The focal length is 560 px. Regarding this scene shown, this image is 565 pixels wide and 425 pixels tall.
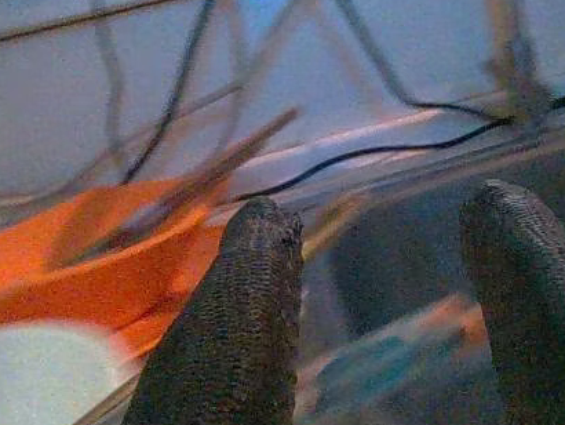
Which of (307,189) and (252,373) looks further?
(307,189)

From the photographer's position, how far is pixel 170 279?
356 millimetres

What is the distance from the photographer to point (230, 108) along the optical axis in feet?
1.725

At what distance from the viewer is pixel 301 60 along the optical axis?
0.519 meters

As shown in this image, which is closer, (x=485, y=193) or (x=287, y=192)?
(x=485, y=193)

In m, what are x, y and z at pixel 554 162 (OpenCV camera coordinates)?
(0.244, -0.045, 0.478)

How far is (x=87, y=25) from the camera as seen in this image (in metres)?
0.491

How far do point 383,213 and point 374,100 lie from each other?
134mm

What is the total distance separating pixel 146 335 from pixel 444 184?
277 mm

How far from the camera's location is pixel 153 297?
0.353 meters

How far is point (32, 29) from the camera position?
490 mm

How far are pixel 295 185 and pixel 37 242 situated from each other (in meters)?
0.227

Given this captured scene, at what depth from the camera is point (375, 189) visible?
48.8 centimetres

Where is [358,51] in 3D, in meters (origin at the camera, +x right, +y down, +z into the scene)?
(0.072, -0.152, 0.518)

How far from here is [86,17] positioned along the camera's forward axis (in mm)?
486

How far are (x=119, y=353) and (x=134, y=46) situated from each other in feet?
1.245

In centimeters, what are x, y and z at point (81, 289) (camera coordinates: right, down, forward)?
(-10.4, 4.0, 30.6)

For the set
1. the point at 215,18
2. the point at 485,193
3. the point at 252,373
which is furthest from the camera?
the point at 215,18

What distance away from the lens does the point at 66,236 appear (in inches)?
17.19

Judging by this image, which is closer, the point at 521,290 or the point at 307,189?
the point at 521,290

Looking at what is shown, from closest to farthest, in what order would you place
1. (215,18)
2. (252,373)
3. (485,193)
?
(252,373)
(485,193)
(215,18)

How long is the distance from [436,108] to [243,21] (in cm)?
20.2
